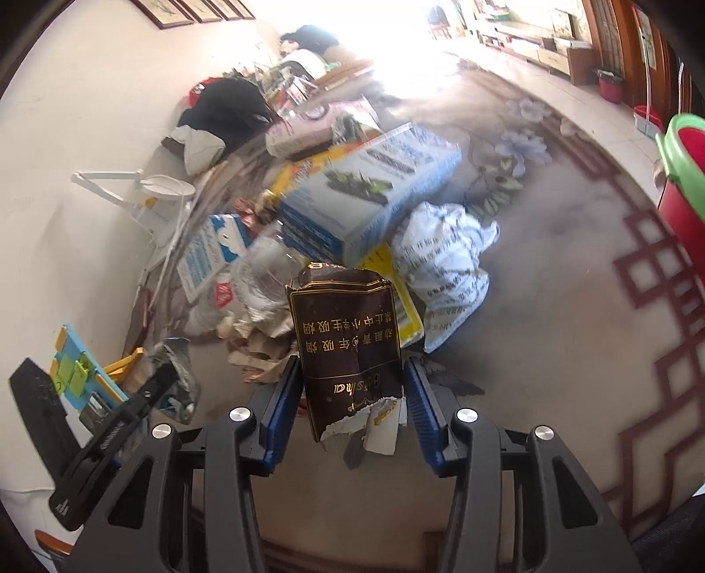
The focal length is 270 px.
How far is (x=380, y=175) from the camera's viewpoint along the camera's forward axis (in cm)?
14.8

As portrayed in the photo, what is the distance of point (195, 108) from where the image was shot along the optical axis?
65.4cm

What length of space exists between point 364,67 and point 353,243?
2.113 metres

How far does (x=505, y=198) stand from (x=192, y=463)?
241 mm

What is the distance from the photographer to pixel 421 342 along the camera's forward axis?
16.1 cm

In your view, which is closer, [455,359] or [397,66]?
[455,359]

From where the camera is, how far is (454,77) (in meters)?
0.311

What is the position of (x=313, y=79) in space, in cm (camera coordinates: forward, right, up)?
(151.8, -29.1, 161.7)

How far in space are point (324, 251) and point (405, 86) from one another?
0.425 meters

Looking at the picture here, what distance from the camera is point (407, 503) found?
0.385 ft

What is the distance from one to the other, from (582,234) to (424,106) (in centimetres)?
28.1

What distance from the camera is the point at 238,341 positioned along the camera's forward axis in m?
0.148

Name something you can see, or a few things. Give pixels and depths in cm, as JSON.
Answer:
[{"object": "crumpled white bag", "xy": [445, 256], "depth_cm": 12.3}, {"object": "torn dark brown cigarette pack", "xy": [348, 335], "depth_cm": 10.5}, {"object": "blue box", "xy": [366, 194], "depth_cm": 13.8}]

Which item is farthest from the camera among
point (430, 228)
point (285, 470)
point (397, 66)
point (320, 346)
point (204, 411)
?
point (397, 66)

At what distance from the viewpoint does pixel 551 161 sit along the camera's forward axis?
16.7 cm

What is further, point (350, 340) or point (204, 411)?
point (204, 411)

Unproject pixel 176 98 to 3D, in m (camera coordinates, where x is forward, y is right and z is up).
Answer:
(0.724, -0.744, 0.840)

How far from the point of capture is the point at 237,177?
19.64 inches
